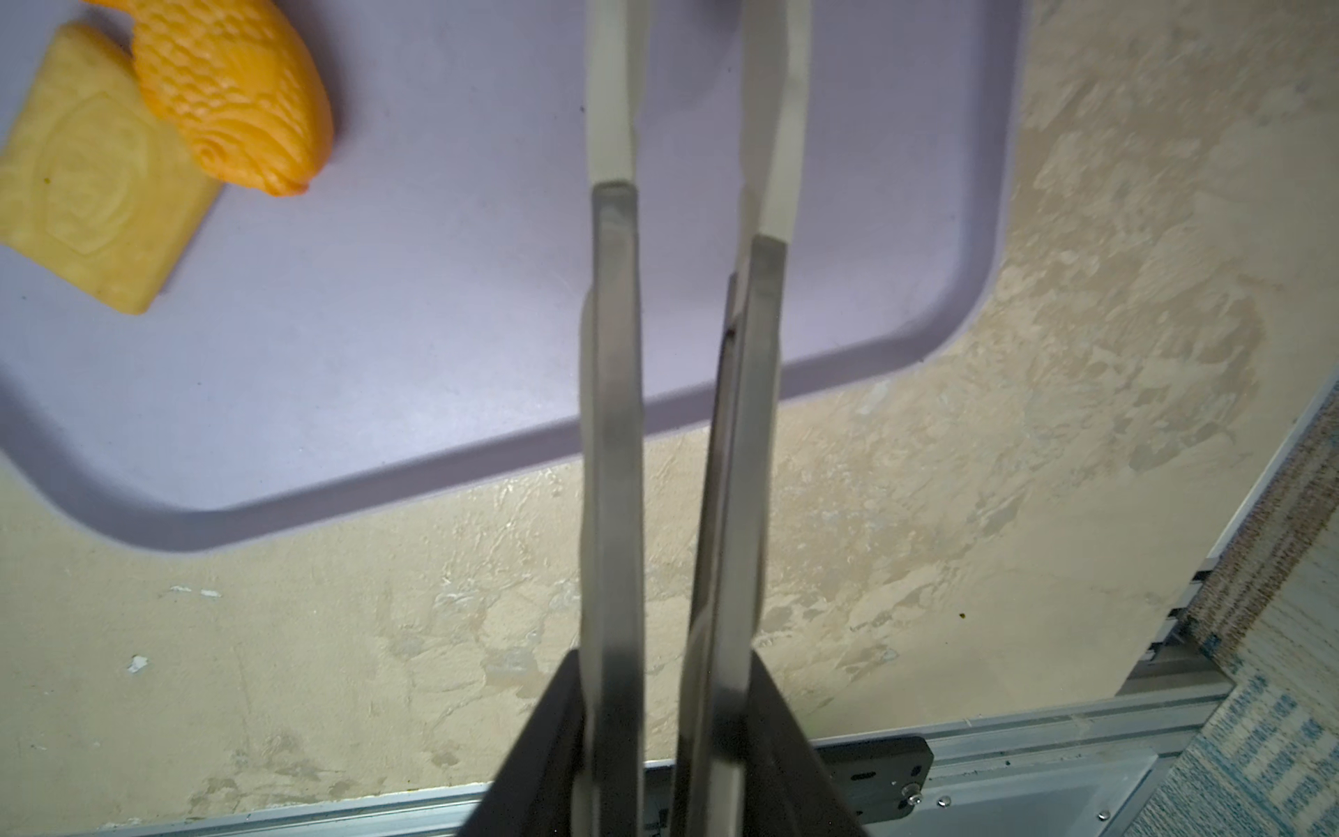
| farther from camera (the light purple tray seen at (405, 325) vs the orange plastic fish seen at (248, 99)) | The light purple tray |
